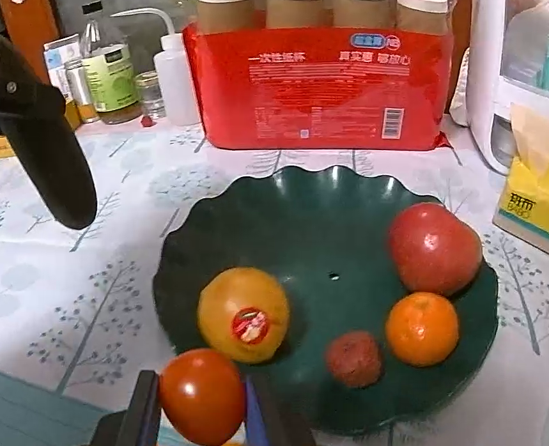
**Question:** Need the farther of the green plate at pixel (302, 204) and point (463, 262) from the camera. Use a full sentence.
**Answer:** Depth comparison of the green plate at pixel (302, 204) and point (463, 262): the farther is the green plate at pixel (302, 204).

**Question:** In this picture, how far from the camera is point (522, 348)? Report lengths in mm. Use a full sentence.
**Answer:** From the viewpoint of this photo, point (522, 348) is 229 mm away.

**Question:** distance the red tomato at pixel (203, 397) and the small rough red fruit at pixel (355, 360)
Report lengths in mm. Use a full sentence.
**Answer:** The straight-line distance between the red tomato at pixel (203, 397) and the small rough red fruit at pixel (355, 360) is 117 mm.

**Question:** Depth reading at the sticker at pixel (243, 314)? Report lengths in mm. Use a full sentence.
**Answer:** From the viewpoint of this photo, the sticker at pixel (243, 314) is 201 mm away.

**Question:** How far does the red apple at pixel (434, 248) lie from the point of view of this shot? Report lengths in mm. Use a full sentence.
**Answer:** The camera is separated from the red apple at pixel (434, 248) by 228 mm.

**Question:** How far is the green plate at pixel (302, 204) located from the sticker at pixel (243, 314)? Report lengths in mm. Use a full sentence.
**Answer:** The green plate at pixel (302, 204) and the sticker at pixel (243, 314) sit about 161 mm from each other.

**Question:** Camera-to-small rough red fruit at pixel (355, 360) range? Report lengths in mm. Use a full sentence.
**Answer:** In camera coordinates, the small rough red fruit at pixel (355, 360) has a depth of 197 mm.

